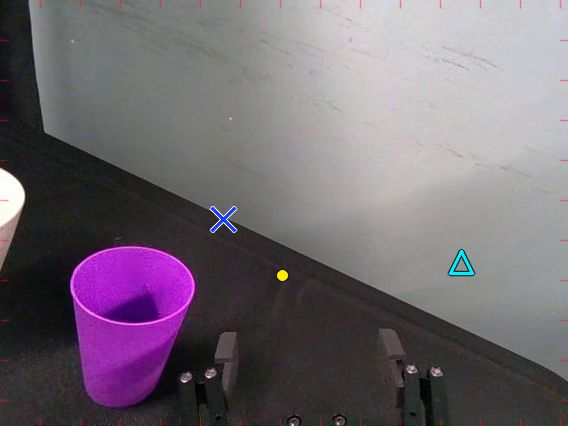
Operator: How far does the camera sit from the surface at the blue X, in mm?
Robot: 438 millimetres
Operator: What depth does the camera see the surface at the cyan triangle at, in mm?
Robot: 679 millimetres
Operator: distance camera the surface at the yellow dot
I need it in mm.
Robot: 386 millimetres
